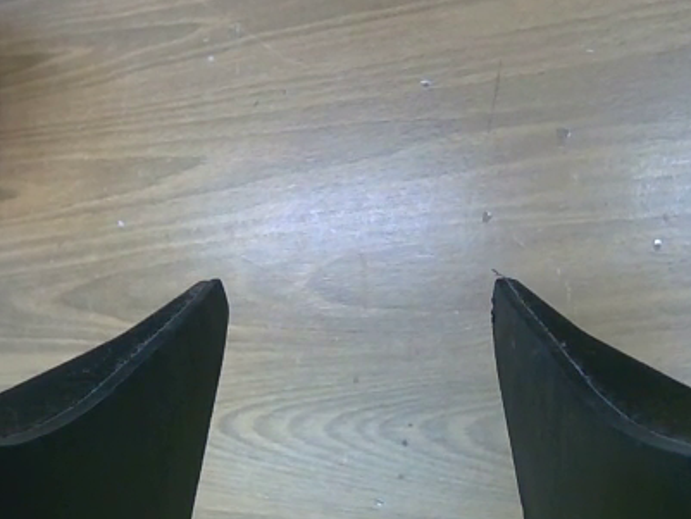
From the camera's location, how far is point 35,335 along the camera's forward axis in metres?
0.41

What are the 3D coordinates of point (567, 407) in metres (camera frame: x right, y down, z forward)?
(0.029, 0.019, 0.089)

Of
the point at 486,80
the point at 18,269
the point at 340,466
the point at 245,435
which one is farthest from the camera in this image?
the point at 18,269

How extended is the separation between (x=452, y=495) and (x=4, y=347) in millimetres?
278

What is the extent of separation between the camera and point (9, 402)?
0.09 metres

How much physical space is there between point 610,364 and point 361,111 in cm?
24.4

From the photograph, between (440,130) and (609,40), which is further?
(440,130)

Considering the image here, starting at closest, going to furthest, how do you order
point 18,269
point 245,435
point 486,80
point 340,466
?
point 486,80 → point 340,466 → point 245,435 → point 18,269

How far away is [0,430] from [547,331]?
7.7cm

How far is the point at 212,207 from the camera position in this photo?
1.164 ft

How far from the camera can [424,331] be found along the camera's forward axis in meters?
0.31

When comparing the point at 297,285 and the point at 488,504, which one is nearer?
the point at 488,504

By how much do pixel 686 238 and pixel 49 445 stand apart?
254mm

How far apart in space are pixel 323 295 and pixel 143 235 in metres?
0.11

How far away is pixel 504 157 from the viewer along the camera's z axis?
11.51 inches

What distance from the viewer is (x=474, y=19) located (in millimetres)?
297

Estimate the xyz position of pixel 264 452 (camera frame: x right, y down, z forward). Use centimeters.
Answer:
(-3.9, 9.4, 34.3)

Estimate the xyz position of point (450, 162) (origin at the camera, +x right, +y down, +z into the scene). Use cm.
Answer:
(4.8, -4.4, 30.2)

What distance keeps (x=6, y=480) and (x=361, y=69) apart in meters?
0.28

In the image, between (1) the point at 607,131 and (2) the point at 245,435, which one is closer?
(1) the point at 607,131

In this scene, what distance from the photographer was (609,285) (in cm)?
27.5

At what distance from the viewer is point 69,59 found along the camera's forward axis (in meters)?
0.40

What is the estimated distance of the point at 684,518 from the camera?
5.6cm
